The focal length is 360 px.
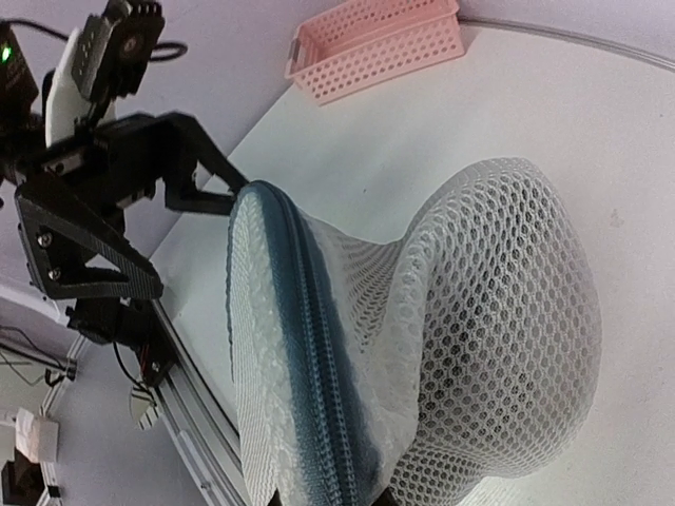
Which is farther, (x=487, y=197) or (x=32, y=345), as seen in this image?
(x=32, y=345)

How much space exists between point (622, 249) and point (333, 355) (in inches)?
13.50

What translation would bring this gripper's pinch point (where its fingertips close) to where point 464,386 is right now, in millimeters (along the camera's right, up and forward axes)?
(41, 10, 10)

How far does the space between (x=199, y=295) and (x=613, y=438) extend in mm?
546

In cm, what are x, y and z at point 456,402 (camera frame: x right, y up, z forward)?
(4.0, -4.7, 10.4)

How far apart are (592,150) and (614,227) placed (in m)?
0.099

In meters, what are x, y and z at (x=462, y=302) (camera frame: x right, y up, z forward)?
(0.039, -0.014, 0.102)

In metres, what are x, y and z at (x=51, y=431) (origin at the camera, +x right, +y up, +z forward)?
(-0.612, -0.389, 0.563)

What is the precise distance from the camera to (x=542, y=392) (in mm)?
105

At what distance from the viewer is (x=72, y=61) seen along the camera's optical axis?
129mm

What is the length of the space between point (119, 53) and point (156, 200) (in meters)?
0.553

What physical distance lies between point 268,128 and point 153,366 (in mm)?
464

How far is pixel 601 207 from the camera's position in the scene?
29.2 cm

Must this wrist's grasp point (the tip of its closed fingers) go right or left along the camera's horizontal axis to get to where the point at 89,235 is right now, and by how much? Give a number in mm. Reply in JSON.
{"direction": "left", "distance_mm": 102}

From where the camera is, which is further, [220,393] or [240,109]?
[240,109]

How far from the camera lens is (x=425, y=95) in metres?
0.483

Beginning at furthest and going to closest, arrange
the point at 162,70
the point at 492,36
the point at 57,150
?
the point at 162,70, the point at 492,36, the point at 57,150

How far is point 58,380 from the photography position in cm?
62.2

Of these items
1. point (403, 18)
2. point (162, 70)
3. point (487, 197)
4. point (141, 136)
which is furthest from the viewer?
point (403, 18)

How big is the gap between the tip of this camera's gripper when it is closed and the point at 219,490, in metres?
0.363

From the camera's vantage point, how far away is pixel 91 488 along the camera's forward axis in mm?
463

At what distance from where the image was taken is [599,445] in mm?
210

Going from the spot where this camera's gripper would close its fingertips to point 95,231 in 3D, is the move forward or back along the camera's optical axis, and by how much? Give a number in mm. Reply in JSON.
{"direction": "forward", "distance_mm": 38}

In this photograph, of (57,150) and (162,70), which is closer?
(57,150)

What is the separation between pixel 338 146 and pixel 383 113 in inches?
3.32

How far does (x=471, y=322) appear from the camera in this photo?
0.338 feet

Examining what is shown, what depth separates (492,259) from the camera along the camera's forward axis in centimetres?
10.3
